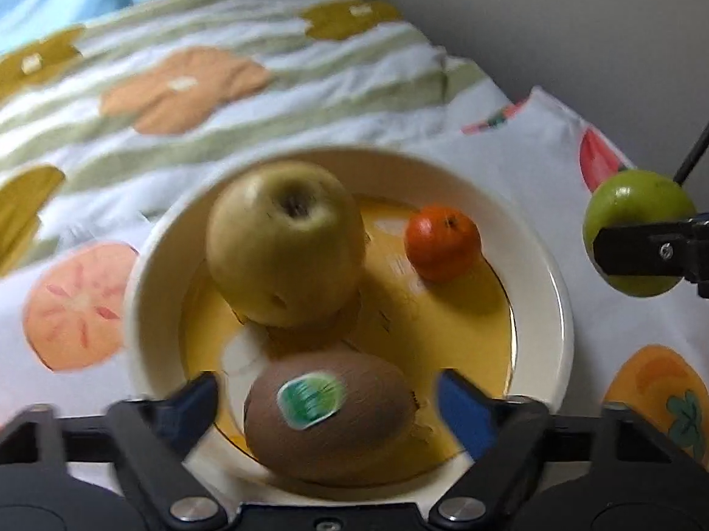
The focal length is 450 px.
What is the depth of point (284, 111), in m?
0.645
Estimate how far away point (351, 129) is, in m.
0.600
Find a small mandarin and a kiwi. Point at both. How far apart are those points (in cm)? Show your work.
Small mandarin: at (442, 242), depth: about 21.1 cm
Kiwi: at (328, 416), depth: about 14.9 cm
Offset across the image: about 8.4 cm
Depth offset = 21.1 - 14.9 = 6.2 cm
Total distance = sqrt(offset across the image^2 + depth offset^2) = sqrt(8.4^2 + 6.2^2) = 10.4 cm
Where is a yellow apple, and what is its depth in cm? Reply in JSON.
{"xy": [285, 243], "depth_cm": 17.4}
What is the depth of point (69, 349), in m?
0.209
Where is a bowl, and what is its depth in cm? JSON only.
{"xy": [548, 293], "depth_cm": 19.5}
